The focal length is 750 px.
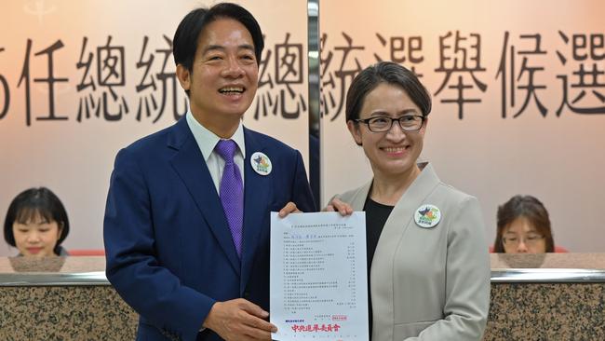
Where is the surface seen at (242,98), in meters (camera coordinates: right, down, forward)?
(-0.13, -0.16, 1.65)

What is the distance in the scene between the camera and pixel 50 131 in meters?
4.52

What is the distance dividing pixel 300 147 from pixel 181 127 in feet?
8.11

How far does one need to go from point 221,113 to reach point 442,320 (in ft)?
2.12

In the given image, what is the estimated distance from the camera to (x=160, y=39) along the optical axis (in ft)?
14.5

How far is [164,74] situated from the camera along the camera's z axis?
175 inches

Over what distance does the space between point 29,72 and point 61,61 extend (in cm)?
21

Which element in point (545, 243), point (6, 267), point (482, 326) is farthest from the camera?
point (545, 243)

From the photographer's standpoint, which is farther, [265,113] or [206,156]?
[265,113]

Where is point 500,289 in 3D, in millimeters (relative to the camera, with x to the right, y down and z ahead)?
(502, 301, 1899)

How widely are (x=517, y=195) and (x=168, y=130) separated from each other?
10.5 ft

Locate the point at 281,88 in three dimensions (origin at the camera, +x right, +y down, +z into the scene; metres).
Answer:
(-0.12, -0.48, 4.37)

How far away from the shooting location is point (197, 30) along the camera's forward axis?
5.42 ft

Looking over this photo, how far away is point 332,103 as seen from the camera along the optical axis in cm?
439

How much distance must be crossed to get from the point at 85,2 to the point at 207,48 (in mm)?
3092

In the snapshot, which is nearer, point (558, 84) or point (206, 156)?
point (206, 156)

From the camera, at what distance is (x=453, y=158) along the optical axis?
448 centimetres

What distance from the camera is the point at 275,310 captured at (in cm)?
156

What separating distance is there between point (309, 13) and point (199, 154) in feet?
2.52

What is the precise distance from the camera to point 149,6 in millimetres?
4410

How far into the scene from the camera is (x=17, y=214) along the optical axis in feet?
14.5

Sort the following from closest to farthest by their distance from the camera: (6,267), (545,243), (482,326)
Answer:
(482,326), (6,267), (545,243)

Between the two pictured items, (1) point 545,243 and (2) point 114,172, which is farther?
(1) point 545,243
